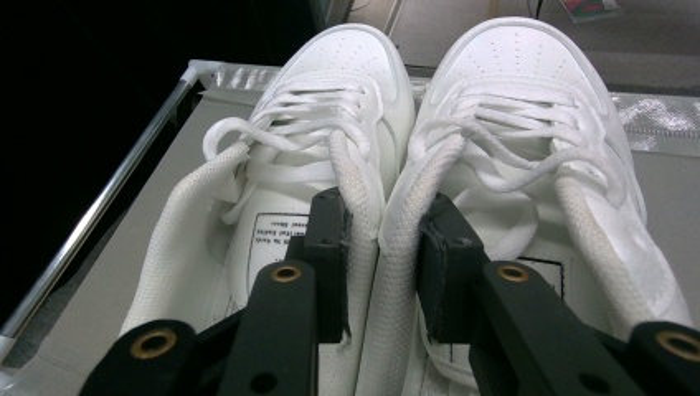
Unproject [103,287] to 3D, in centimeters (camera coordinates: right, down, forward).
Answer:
(-15.9, 5.9, 23.1)

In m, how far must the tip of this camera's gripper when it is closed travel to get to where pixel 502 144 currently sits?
0.055

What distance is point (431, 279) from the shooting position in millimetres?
81

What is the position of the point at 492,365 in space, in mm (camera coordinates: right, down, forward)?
(27, 32, 67)

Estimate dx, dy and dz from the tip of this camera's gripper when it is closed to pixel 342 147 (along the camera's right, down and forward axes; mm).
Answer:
(-11, -22, 0)

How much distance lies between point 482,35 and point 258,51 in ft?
4.534

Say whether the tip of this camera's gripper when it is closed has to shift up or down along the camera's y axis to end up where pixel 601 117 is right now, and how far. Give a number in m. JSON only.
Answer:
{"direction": "up", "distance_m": 0.038}

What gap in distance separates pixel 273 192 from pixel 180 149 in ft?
0.578

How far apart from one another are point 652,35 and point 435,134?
158.0 cm

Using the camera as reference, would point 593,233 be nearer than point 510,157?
Yes

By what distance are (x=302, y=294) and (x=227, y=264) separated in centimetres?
8.4

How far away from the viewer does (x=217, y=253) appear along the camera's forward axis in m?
0.134

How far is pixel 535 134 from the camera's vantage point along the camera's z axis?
123mm

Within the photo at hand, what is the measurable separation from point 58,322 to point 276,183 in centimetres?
18.6

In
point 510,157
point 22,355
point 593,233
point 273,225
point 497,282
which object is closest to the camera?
point 497,282

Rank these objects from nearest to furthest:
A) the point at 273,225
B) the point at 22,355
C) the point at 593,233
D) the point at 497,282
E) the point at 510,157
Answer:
the point at 497,282 < the point at 593,233 < the point at 510,157 < the point at 273,225 < the point at 22,355

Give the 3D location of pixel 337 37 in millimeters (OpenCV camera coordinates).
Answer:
(-7, -95, 211)

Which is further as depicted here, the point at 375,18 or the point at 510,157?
the point at 375,18

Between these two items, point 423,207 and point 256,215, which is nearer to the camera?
point 423,207

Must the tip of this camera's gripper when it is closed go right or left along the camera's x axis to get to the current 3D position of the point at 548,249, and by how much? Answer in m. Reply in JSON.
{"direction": "right", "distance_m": 0.052}

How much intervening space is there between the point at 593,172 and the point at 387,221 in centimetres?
6.2

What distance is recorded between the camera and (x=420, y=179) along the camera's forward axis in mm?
97

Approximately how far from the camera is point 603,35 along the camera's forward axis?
126.2cm

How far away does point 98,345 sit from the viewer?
209 mm

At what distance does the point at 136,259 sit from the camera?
0.240 meters

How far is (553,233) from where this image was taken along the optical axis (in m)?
0.109

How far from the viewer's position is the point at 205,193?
108 mm
